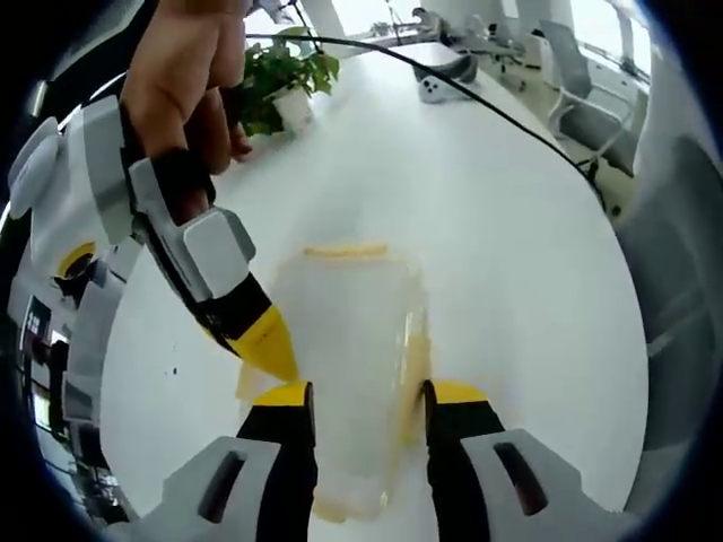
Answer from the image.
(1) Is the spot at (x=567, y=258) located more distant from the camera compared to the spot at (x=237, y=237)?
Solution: yes
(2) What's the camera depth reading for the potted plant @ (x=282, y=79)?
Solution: The potted plant @ (x=282, y=79) sits about 37.1 centimeters away.
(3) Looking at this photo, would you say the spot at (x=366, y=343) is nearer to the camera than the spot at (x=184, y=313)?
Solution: yes
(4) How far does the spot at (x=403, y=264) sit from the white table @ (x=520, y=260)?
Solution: 11.6 centimeters or so.
